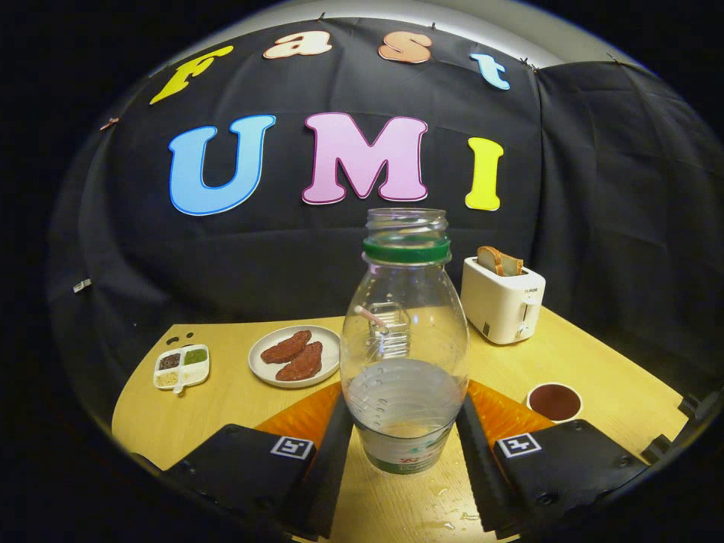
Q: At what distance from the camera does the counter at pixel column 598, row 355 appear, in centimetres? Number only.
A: 30.3
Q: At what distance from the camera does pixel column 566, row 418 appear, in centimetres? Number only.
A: 15.5
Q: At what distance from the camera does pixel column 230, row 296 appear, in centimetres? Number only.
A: 62.1
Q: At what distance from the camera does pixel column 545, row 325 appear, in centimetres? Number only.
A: 48.4
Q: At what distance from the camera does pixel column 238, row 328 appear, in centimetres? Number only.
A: 59.4
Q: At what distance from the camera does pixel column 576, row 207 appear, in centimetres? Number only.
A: 69.8
